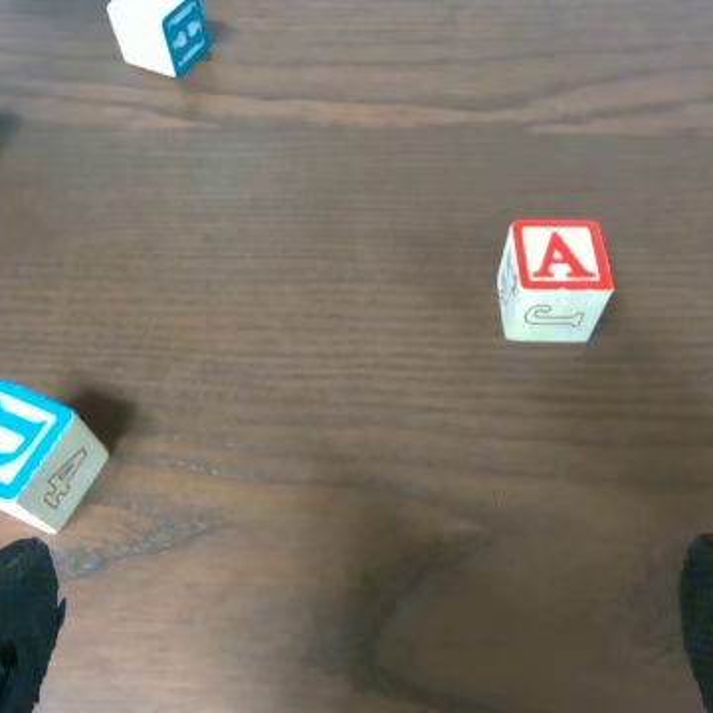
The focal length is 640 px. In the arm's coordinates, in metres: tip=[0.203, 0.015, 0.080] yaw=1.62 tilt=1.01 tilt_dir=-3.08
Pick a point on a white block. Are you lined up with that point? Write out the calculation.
White block: pixel (169, 48)
Where the gripper would land if lowered straight down: (367, 673)
Offset right in the picture ≈ -0.090 m
Offset up in the picture ≈ 0.257 m
Picture right, in the arm's axes = (cos(yaw), sin(yaw)) = (cos(1.62), sin(1.62)) = (-0.049, 0.999)
Picture up, in the arm's axes = (-sin(yaw), cos(yaw)) = (-0.999, -0.049)
Move = offset right * picture right + offset up * picture up = -0.090 * (-0.049, 0.999) + 0.257 * (-0.999, -0.049) = (-0.252, -0.103) m
Target = tip + move = (0.203, 0.015) + (-0.252, -0.103) = (-0.049, -0.088) m
Distance to move = sqrt((-0.252)^2 + (-0.103)^2) = 0.272 m
Lined up (within 0.02 m)? 0.272 >= 0.02, so no
